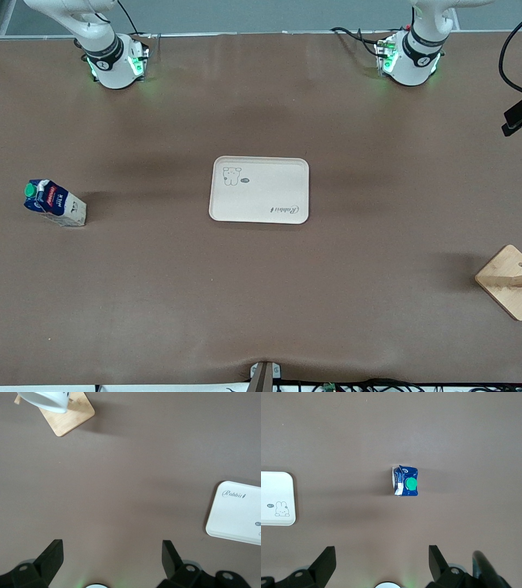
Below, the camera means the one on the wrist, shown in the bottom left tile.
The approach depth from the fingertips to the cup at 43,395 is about 6.5 in.
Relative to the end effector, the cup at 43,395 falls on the left.
